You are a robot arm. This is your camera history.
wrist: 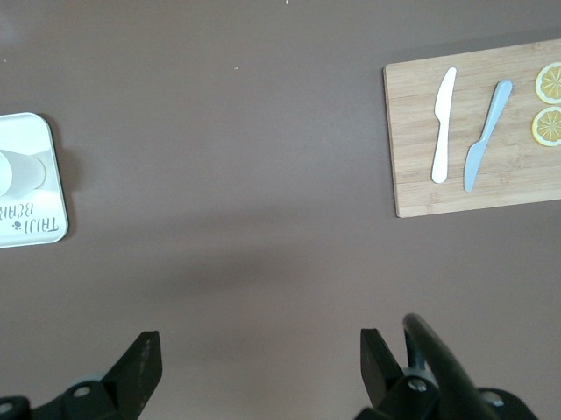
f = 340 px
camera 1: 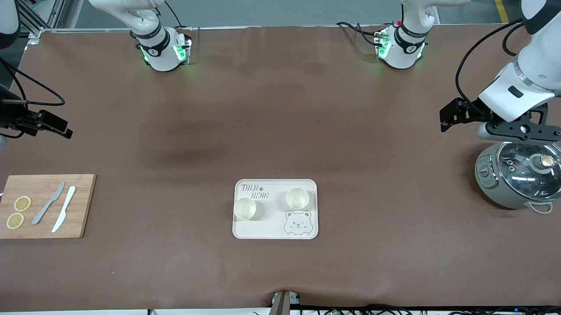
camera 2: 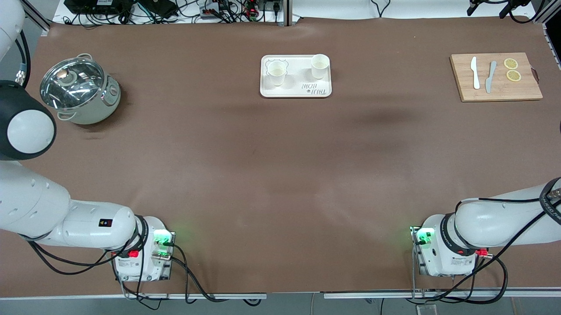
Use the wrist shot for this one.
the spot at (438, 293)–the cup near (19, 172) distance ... 69.1 cm
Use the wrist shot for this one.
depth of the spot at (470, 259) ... 55.4 cm
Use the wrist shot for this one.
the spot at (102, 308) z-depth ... 59.8 cm
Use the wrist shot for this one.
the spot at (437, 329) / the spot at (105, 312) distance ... 57.7 cm
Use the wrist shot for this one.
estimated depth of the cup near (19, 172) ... 51.2 cm
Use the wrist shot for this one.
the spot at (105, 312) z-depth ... 59.9 cm
